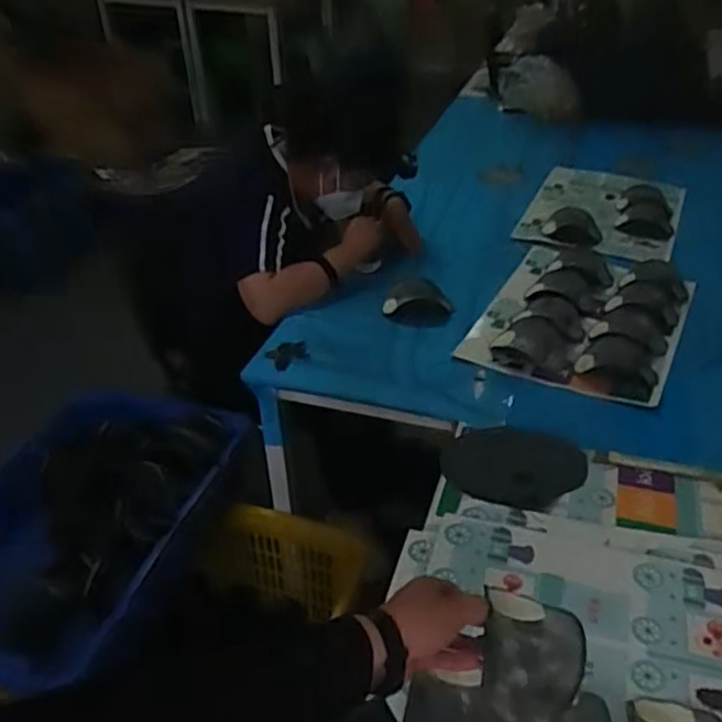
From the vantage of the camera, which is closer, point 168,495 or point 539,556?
point 539,556

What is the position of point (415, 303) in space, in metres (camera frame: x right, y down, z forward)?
(0.120, -0.123, 1.526)

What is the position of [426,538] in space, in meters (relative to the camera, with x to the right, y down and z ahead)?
(0.094, 0.256, 0.983)

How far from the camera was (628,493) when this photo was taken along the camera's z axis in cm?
106.1

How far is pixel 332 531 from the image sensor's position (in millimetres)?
1565

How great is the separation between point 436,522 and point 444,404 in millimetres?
308

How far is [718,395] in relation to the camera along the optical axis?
1392 millimetres

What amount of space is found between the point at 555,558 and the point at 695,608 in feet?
0.629

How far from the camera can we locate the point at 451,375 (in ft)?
4.422

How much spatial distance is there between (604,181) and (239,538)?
1601 millimetres

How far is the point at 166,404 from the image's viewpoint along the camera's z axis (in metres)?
1.608

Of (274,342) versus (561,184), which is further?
(561,184)

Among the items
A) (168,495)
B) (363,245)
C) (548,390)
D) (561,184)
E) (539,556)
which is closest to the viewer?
(539,556)

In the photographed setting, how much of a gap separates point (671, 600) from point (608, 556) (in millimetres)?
101

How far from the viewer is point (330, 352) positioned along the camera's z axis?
1426 millimetres

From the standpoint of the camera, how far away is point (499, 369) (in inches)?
53.28

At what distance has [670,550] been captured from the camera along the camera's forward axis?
3.133ft

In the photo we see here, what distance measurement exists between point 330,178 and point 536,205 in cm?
64.7

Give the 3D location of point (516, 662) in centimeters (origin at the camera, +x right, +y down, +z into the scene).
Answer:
(15.0, 29.0, 64.4)

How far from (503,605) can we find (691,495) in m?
0.517

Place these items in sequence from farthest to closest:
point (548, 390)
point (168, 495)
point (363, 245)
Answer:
point (363, 245) > point (168, 495) > point (548, 390)

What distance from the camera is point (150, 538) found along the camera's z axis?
1.429 metres

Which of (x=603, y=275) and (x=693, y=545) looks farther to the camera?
(x=603, y=275)
